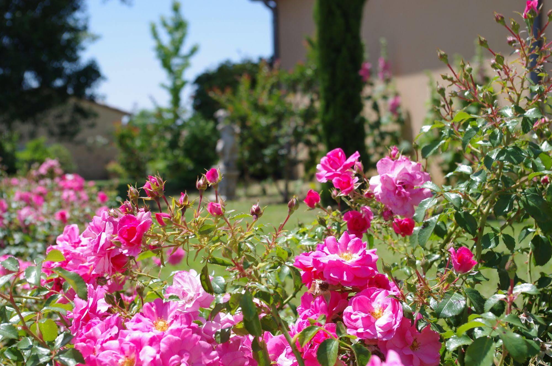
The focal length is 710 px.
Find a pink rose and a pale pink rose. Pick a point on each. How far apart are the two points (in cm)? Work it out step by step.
Pink rose: at (399, 185), depth ≈ 73.7 cm
Pale pink rose: at (345, 261), depth ≈ 69.8 cm
Offset in the image plane ≈ 9.7 cm
Depth offset = 73.7 - 69.8 = 3.9 cm
Distance = √(offset in the image plane² + depth offset²) = √(9.7² + 3.9²) = 10.5 cm
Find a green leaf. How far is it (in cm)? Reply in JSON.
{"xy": [250, 315], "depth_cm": 67.7}
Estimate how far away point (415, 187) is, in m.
0.741
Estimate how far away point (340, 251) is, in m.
0.708
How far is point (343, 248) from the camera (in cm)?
70.8
